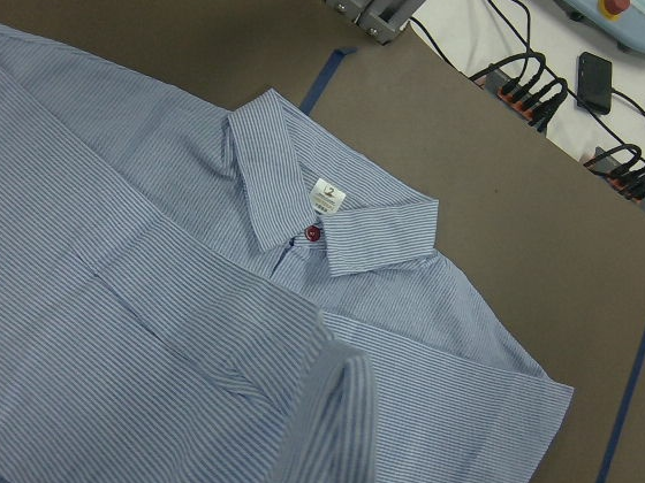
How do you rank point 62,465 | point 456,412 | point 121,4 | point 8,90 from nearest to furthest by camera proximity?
point 62,465, point 8,90, point 121,4, point 456,412

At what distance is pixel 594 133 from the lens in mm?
681

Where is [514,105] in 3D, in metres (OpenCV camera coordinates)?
(0.213, -0.151, 0.599)

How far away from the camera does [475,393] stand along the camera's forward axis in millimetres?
436

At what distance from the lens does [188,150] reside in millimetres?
384

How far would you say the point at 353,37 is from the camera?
449 millimetres

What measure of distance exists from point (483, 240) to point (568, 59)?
35.4 centimetres

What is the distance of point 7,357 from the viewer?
32.4cm

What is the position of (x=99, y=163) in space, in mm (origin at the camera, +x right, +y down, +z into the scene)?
(-150, -52, 361)

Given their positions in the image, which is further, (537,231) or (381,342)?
(537,231)

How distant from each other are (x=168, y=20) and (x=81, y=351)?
0.796 feet

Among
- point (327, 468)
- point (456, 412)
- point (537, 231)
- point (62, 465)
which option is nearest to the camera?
point (327, 468)

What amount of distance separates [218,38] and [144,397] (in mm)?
265

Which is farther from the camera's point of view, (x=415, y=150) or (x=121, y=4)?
(x=415, y=150)

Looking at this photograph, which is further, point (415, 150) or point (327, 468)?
point (415, 150)

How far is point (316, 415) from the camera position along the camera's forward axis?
17.5cm

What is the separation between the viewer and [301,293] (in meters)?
0.401

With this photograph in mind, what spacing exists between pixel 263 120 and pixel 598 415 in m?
0.400

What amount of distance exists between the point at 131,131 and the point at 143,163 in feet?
0.078

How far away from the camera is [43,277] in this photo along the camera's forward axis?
338 millimetres

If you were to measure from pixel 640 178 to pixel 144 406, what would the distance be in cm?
57.5

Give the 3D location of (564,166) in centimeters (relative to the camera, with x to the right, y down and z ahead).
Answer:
(23.3, -7.3, 51.8)

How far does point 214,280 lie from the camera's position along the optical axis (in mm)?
377
